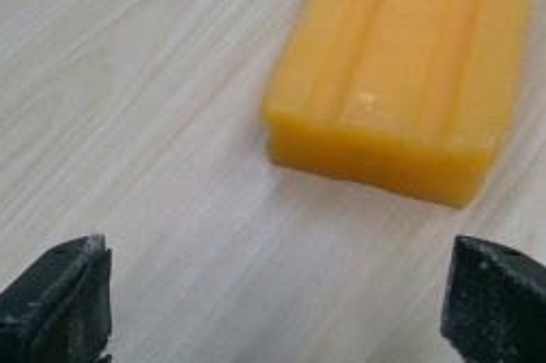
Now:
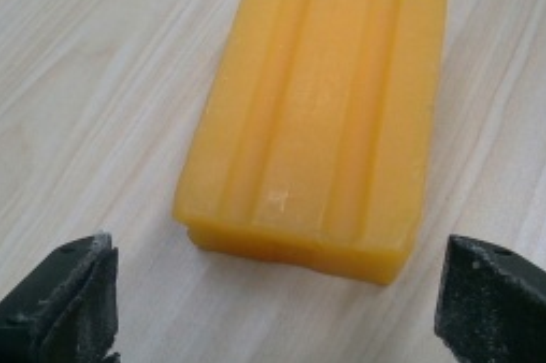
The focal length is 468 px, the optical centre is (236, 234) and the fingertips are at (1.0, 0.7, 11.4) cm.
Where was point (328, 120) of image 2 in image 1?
[420, 37]
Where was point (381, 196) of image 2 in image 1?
[471, 103]
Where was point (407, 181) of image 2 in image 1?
[498, 91]
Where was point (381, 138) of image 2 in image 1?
[473, 54]
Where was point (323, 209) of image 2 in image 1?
[411, 111]
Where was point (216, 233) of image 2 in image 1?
[299, 133]
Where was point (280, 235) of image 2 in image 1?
[366, 132]
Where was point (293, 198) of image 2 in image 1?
[381, 101]
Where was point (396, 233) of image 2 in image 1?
[486, 135]
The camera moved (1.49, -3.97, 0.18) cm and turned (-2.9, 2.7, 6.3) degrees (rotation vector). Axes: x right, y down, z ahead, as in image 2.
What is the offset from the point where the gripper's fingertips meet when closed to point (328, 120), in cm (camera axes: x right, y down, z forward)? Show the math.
In image 1: (420, 37)
Lens distortion: small
Corrected for the turn = (420, 37) rotated by (2.9, -2.7, -6.3) degrees = (375, -6)
Parallax in y = -6 - 120 = -126 px
Pixels from centre = -6 - 234 = -240 px
Depth = (focal length * move down - pixels from centre * move ahead) / parallax = (468 * (-3.97) - (-240) * 0.18) / (-126) = (-1857.96 - (-43.2)) / (-126) = -1814.76 / (-126) = 14.4 cm
Right of the camera = (x - centre x) * depth / focal length = (328 - 236) * 14.4 / 468 = 2.8 cm
Down from the camera = (y - centre y) * depth / focal length = (120 - 234) * 14.4 / 468 = -3.5 cm
Offset = (right, down, depth) - fingertips = (2.8, -3.5, 14.4) - (1.0, 0.7, 11.4) = (1.8, -4.2, 3.0) cm
Between the fingers? no
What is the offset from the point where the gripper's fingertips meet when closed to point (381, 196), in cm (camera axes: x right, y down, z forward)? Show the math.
In image 1: (471, 103)
Lens distortion: small
Corrected for the turn = (471, 103) rotated by (2.9, -2.7, -6.3) degrees = (431, 56)
Parallax in y = 56 - 196 = -140 px
Pixels from centre = 56 - 234 = -178 px
Depth = (focal length * move down - pixels from centre * move ahead) / parallax = (468 * (-3.97) - (-178) * 0.18) / (-140) = (-1857.96 - (-32.04)) / (-140) = -1825.92 / (-140) = 13.0 cm
Right of the camera = (x - centre x) * depth / focal length = (381 - 236) * 13.0 / 468 = 4.0 cm
Down from the camera = (y - centre y) * depth / focal length = (196 - 234) * 13.0 / 468 = -1.1 cm
Offset = (right, down, depth) - fingertips = (4.0, -1.1, 13.0) - (1.0, 0.7, 11.4) = (3.0, -1.8, 1.6) cm
Between the fingers? no
